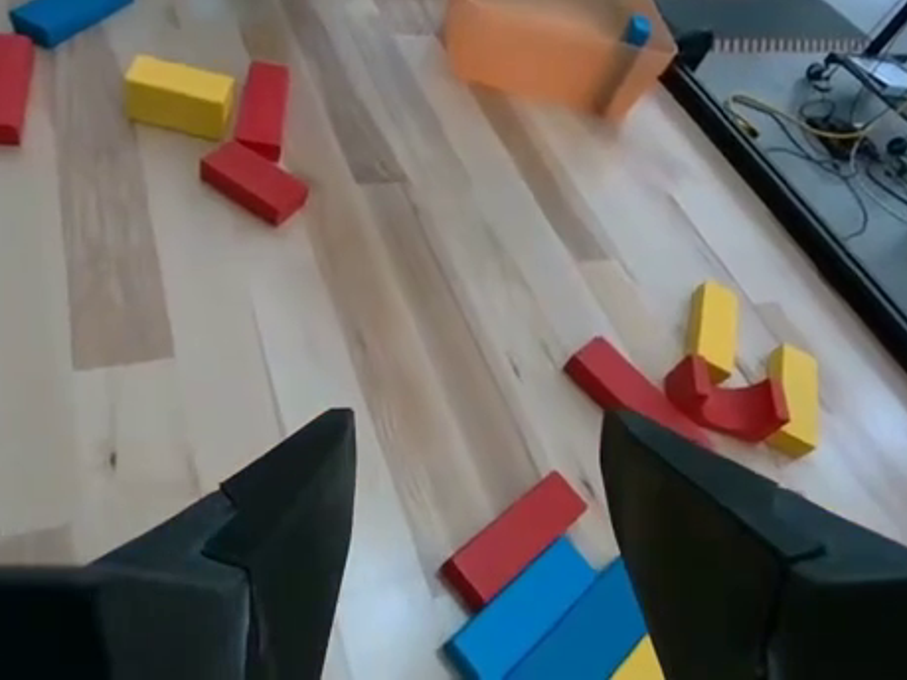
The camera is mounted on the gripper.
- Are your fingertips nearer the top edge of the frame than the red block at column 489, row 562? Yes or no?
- Yes.
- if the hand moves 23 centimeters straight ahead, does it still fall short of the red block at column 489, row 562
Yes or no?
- no
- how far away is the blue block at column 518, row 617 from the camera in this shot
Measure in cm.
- Approximately 27.2 centimeters.
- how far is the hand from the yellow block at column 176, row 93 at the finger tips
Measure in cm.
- My estimate: 36.4 centimeters.
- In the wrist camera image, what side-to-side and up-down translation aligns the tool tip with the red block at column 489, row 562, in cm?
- Adjust 2.1 centimeters to the right and 14.2 centimeters down.
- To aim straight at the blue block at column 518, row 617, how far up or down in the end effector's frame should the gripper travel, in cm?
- Estimate: 15.6 centimeters down.
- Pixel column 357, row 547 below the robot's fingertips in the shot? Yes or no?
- Yes.
